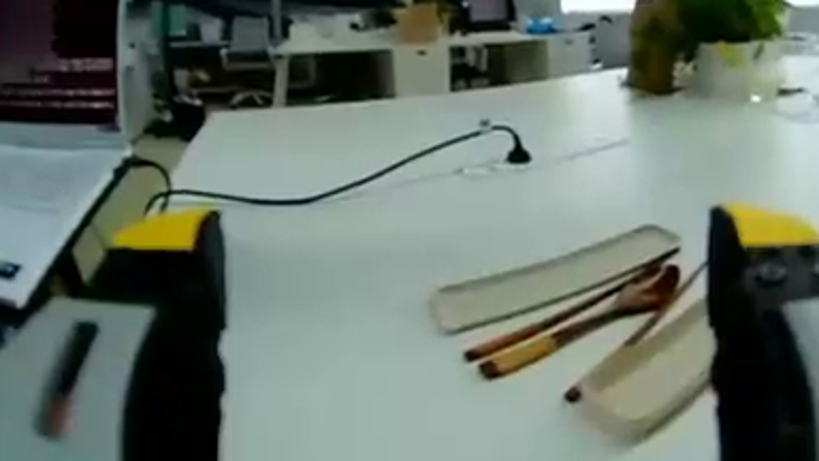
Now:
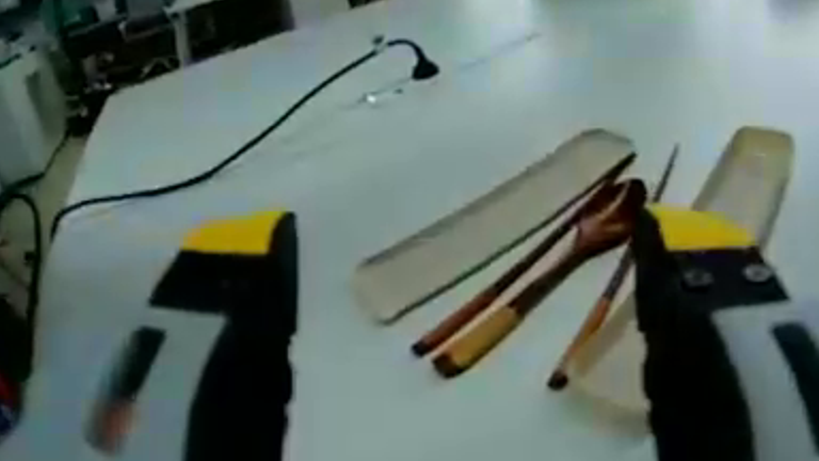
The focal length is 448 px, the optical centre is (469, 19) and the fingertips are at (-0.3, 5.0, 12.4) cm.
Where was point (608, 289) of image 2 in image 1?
[632, 338]
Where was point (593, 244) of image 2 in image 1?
[628, 307]
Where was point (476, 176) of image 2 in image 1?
[545, 245]
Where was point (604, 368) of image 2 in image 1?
[619, 387]
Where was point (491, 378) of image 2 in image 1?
[523, 386]
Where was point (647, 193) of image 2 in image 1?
[681, 276]
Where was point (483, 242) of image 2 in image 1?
[541, 291]
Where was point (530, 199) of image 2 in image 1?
[586, 268]
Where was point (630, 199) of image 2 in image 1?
[666, 278]
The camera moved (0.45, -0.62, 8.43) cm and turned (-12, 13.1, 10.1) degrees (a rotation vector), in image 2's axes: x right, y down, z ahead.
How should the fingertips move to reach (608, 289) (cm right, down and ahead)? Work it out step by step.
In image 1: (632, 338)
Lens distortion: too large to triangulate
Depth by eye: about 21.3 cm
Right of the camera: about 7.9 cm
Down from the camera: about 15.4 cm
Offset = (right, down, depth) - fingertips = (7.9, 15.4, 21.3) - (-0.3, 5.0, 12.4) = (8.2, 10.4, 8.9) cm
Between the fingers? no
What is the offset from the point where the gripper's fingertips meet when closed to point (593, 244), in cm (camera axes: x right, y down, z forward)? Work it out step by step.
In image 1: (628, 307)
Lens distortion: too large to triangulate
Depth by eye: about 24.8 cm
Right of the camera: about 7.8 cm
Down from the camera: about 14.1 cm
Offset = (right, down, depth) - fingertips = (7.8, 14.1, 24.8) - (-0.3, 5.0, 12.4) = (8.1, 9.1, 12.4) cm
Between the fingers? no
